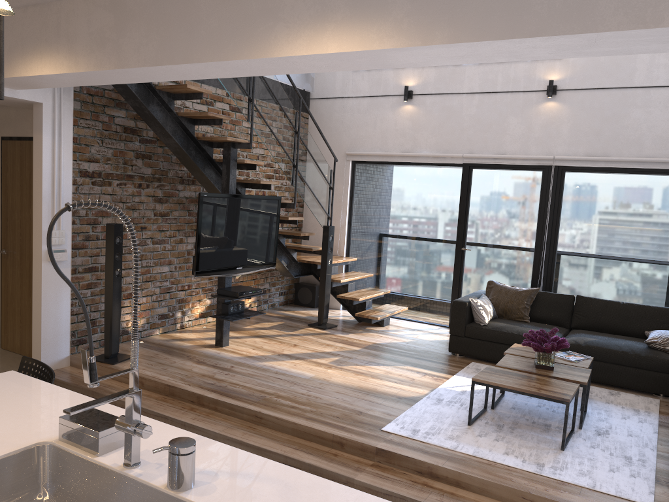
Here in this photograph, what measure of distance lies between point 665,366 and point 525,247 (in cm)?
217

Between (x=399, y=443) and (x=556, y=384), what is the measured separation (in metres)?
1.21

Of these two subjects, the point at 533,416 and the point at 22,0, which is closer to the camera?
the point at 22,0

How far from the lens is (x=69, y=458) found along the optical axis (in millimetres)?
1863

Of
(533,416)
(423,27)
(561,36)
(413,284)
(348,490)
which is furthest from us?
(413,284)

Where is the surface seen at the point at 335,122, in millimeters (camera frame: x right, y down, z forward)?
(13, -1859, 7845)

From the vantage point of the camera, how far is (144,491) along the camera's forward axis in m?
1.70

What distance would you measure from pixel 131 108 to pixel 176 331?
2.35m

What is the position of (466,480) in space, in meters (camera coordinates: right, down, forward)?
(0.77, 1.29, 3.39)

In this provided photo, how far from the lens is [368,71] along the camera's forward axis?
7552mm

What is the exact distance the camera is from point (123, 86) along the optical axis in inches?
188

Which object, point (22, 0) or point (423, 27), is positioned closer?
point (423, 27)

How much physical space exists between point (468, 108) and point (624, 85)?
1672 millimetres

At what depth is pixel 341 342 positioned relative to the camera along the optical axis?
6.24m

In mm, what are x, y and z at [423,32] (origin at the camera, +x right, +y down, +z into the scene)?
(378, -964, 2455)

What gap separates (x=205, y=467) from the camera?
180cm

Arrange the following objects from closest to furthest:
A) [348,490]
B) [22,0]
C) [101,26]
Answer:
[348,490] < [101,26] < [22,0]

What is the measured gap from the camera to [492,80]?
22.2 feet

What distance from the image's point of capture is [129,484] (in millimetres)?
1727

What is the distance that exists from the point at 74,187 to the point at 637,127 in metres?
5.56

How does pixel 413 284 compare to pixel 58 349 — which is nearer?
pixel 58 349

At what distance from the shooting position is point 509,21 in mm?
2278

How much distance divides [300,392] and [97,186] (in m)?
2.61
